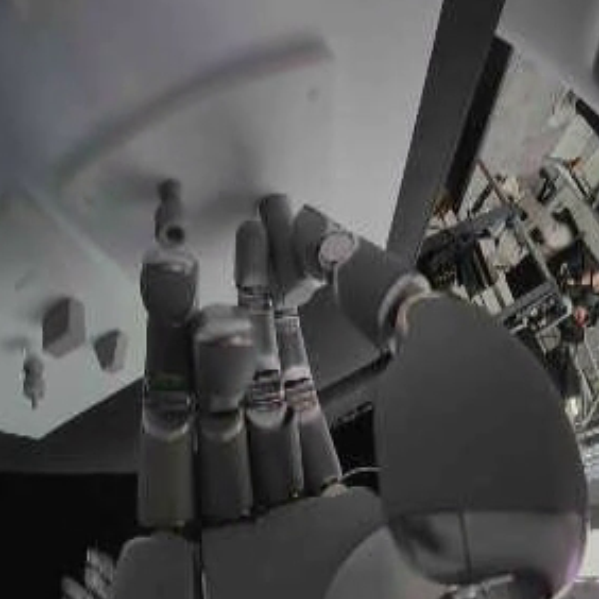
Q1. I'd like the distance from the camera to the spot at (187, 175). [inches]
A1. 4.4 in

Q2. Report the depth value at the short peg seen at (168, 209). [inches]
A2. 3.9 in

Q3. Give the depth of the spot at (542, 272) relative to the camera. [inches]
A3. 38.3 in

